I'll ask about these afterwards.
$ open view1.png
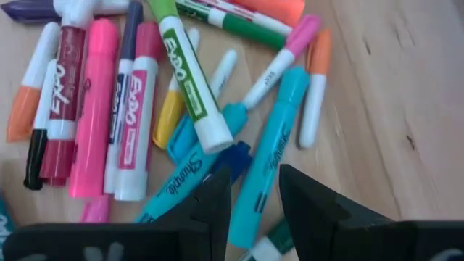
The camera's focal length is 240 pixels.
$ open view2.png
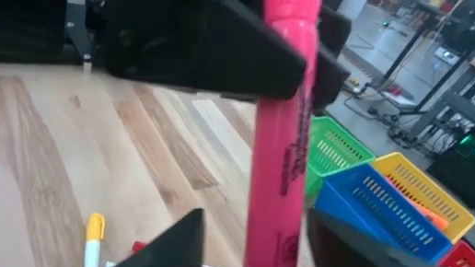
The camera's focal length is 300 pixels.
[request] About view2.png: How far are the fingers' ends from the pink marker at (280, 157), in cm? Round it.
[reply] 3cm
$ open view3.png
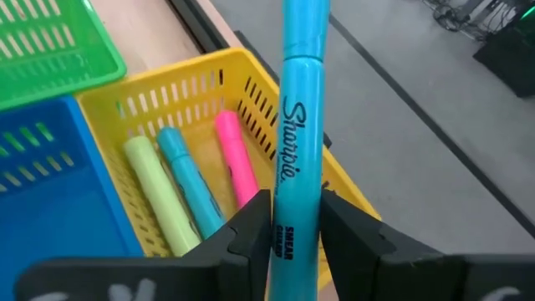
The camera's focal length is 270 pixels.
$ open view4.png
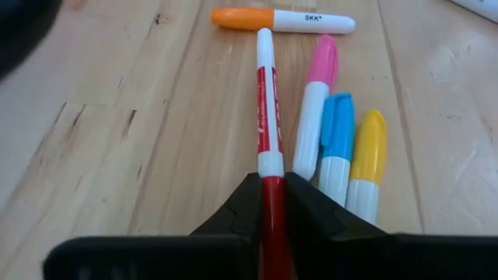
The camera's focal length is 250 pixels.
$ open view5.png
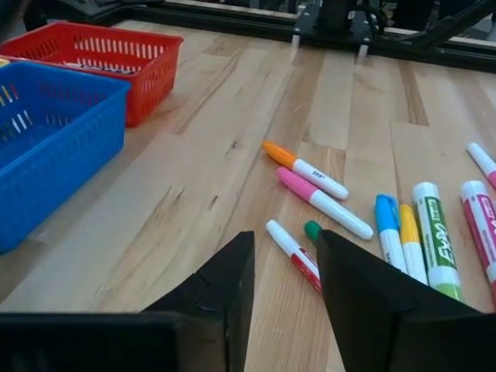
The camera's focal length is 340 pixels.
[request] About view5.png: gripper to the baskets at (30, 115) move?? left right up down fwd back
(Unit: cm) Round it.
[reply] 21cm left, 2cm up, 20cm forward
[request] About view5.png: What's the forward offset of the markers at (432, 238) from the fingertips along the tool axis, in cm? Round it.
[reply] 9cm
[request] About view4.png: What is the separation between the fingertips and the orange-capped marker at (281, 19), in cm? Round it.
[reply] 8cm
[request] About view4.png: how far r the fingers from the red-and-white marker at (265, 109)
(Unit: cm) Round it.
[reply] 3cm
